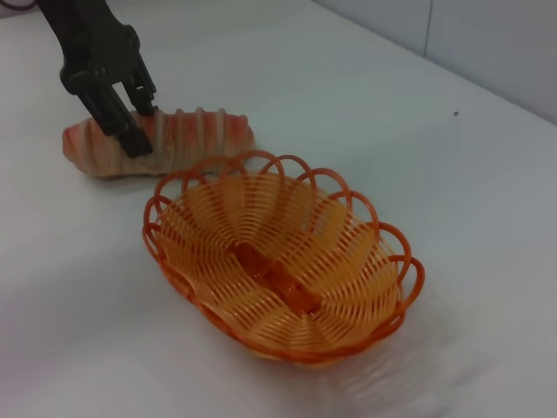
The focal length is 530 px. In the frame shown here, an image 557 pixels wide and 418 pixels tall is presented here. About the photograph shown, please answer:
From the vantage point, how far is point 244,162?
1.432 feet

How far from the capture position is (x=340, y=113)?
1.642ft

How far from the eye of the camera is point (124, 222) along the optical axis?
0.384 metres

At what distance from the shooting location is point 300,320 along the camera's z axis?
293mm

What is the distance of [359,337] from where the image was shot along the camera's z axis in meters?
0.258

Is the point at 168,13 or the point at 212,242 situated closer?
the point at 212,242

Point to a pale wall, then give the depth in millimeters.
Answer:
(486, 44), 516 millimeters

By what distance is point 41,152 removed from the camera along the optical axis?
0.464 meters

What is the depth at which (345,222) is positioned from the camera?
326 millimetres

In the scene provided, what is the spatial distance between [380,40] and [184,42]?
9.45 inches

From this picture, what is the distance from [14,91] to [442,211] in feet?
1.496

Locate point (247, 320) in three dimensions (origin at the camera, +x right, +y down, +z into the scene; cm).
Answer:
(-2.0, 6.1, 29.2)

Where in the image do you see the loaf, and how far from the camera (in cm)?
[200,135], 41.1 cm

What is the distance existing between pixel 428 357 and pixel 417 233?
0.331 feet

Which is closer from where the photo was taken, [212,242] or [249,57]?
[212,242]

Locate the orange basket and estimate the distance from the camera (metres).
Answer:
[278,269], 0.328 metres

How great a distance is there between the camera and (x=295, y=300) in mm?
307

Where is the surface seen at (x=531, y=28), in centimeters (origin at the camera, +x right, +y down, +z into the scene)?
(21.7, -16.0, 46.7)

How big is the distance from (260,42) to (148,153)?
30.3cm

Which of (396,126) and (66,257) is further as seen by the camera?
(396,126)
